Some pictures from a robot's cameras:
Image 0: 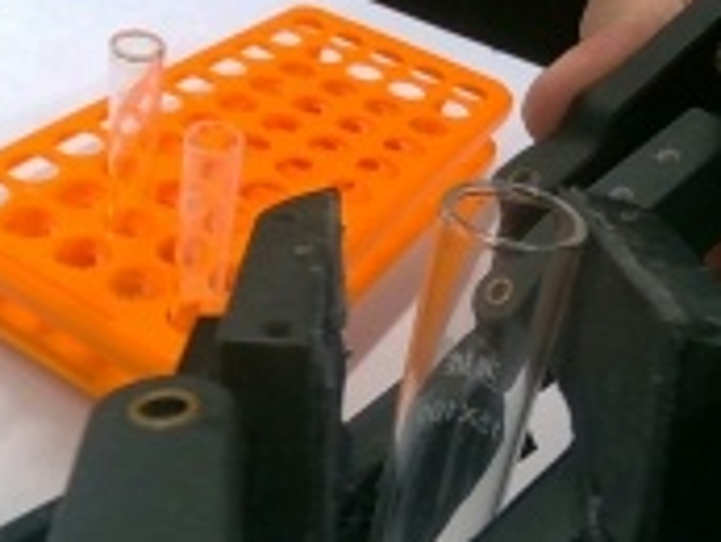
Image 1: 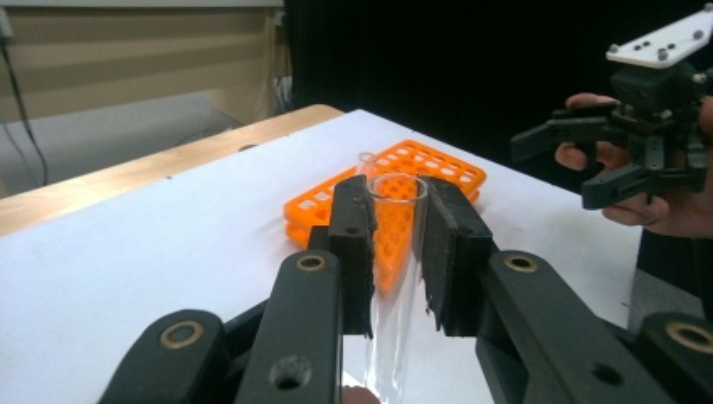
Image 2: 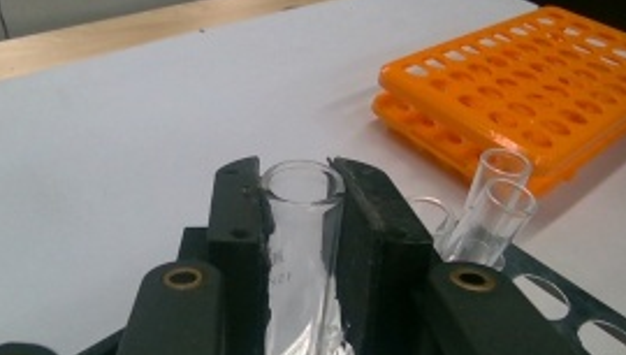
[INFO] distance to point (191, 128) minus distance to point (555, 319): 16.7 cm
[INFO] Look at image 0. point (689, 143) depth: 13.3 cm
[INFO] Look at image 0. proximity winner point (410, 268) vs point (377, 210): point (377, 210)
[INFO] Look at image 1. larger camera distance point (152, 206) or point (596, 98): point (152, 206)
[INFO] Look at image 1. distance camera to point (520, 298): 6.4 cm
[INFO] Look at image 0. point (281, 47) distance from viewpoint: 41.6 cm
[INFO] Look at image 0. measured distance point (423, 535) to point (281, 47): 34.8 cm
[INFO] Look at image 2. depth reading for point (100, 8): 189.4 cm
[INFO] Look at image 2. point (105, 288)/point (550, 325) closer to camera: point (550, 325)
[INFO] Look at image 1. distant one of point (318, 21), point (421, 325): point (318, 21)
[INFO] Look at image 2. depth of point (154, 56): 40.5 cm
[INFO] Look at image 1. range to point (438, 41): 121.0 cm
